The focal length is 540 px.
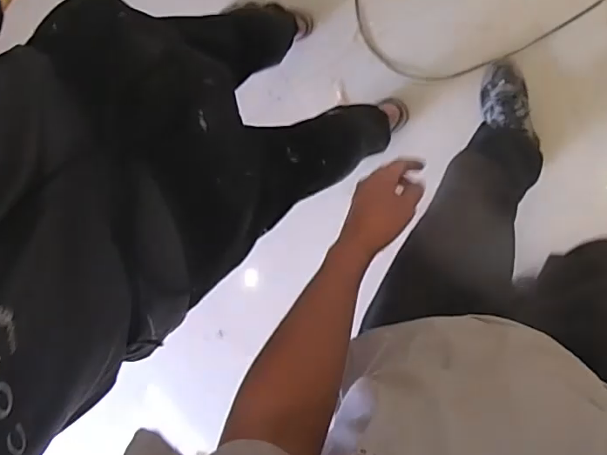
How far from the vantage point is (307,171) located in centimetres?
91.2

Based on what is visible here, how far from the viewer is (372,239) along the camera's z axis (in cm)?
56.2

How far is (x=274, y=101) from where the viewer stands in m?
1.39

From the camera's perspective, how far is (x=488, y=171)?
0.81 meters

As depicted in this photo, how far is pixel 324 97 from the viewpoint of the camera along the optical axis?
4.328 ft

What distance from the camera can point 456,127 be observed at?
4.022ft

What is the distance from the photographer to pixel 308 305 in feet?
1.64

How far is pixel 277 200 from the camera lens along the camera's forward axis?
838 millimetres

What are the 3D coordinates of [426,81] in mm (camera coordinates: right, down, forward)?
(282, -351, 1224)

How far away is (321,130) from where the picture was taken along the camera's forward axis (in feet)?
3.06
